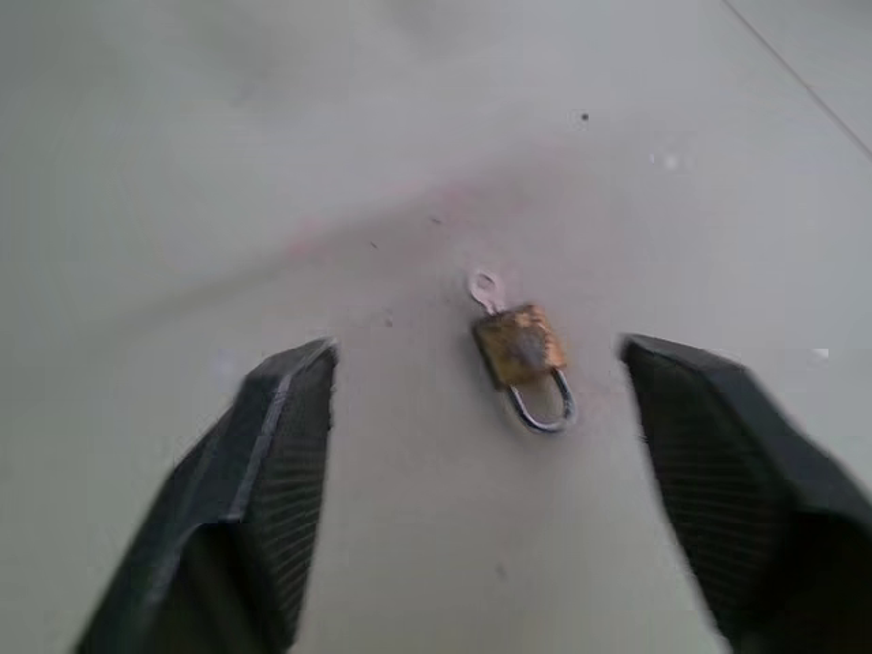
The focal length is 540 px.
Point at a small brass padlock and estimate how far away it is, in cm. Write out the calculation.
Position in the image: (519, 346)
Endpoints: (487, 272), (556, 432)
Apparent size = √((556 − 487)² + (432 − 272)²) = 174 px
Real size ≈ 5.8 cm
Distance = focal length × real size / apparent size = 540 × 5.8 / 174 = 18.0 cm
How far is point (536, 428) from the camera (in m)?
0.158
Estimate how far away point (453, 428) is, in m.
0.153
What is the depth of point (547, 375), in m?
0.167
